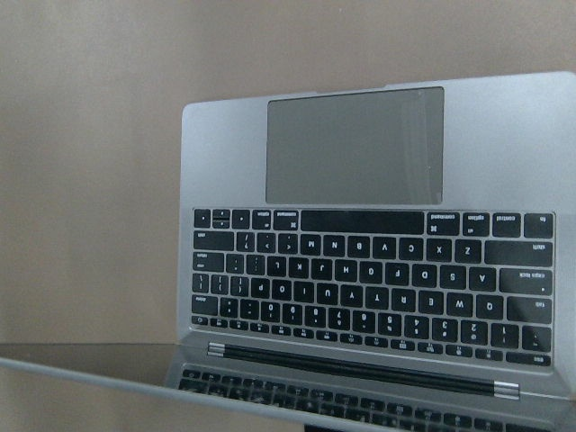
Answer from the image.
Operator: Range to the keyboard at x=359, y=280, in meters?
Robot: 0.318 meters, roughly.
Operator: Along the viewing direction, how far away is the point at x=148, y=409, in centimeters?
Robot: It's roughly 39.4 centimeters from the lens.
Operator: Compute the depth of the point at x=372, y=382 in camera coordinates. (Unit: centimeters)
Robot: Depth: 31.1 centimeters.
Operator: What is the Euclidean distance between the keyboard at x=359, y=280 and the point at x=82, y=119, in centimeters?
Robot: I get 32.4 centimeters.
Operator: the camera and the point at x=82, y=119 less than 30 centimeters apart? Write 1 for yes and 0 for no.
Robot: 0
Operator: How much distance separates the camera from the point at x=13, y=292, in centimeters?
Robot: Roughly 45.8 centimeters.
